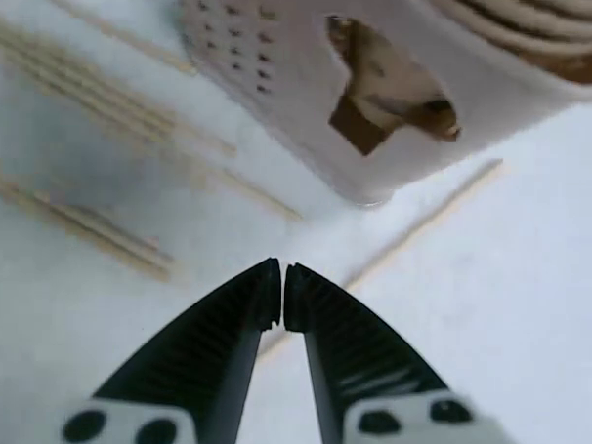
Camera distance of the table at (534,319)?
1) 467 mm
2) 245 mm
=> 2) 245 mm
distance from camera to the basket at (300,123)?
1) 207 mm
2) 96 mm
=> 1) 207 mm
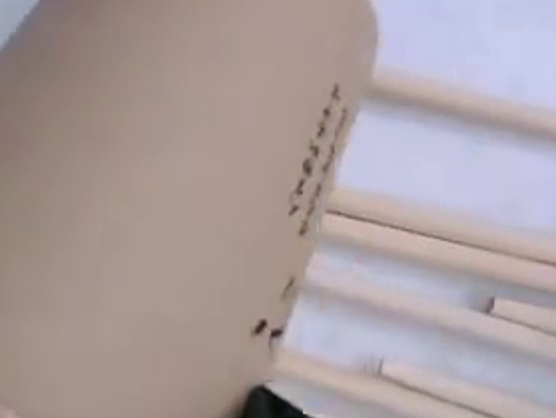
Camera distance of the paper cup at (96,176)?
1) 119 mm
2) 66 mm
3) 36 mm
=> 1) 119 mm
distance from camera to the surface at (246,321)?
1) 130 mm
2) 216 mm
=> 1) 130 mm
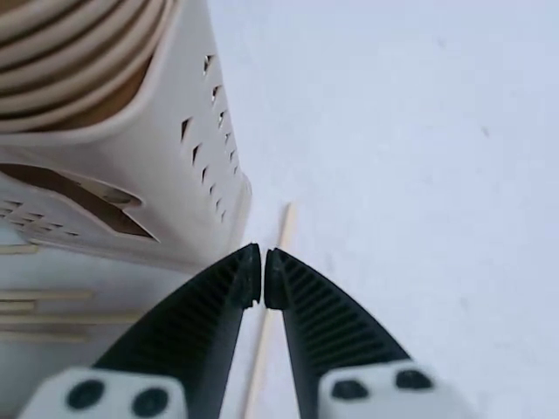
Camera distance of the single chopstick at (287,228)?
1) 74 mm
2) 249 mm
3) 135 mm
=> 2) 249 mm
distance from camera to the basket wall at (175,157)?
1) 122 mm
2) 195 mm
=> 1) 122 mm
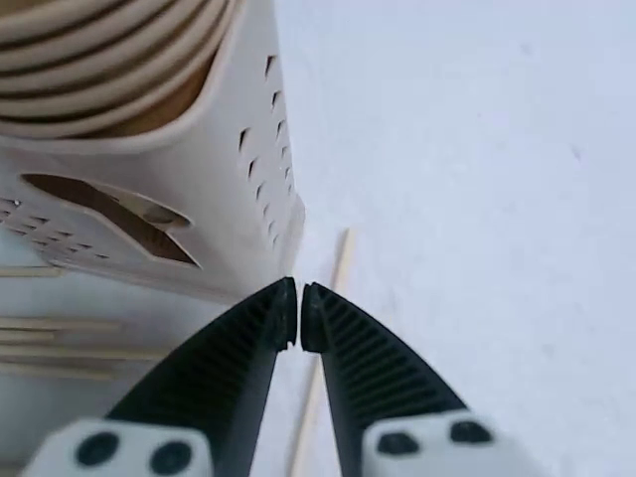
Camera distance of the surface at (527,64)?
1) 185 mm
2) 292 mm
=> 2) 292 mm
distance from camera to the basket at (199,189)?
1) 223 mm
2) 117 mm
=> 2) 117 mm
